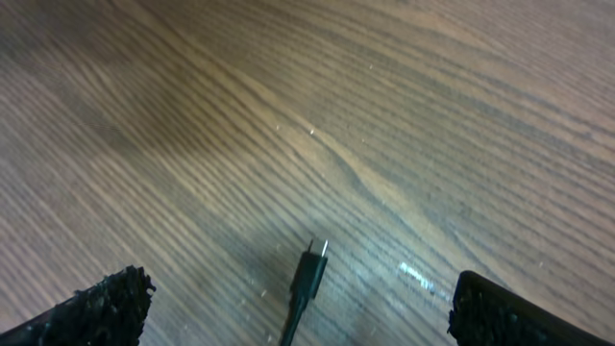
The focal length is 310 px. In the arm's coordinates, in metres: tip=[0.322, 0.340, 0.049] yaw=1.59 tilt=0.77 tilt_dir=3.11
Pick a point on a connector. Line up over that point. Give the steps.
Connector: pixel (312, 262)
Spot straight below the gripper: (298, 285)
Gap right in the image ≈ 0.007 m
Gap up in the image ≈ 0.011 m
Image right, in the arm's axes = (cos(yaw), sin(yaw)) = (cos(1.59), sin(1.59)) = (-0.019, 1.000)
Image up, in the arm's axes = (-sin(yaw), cos(yaw)) = (-1.000, -0.019)
Move = gap right × image right + gap up × image up = 0.007 × (-0.019, 1.000) + 0.011 × (-1.000, -0.019) = (-0.011, 0.007) m
Goal = tip + move = (0.322, 0.340) + (-0.011, 0.007) = (0.311, 0.347) m
Distance to move = √((-0.011)² + 0.007²) = 0.013 m
Lined up to begin with (within 0.02 m)? 0.013 < 0.02, so yes
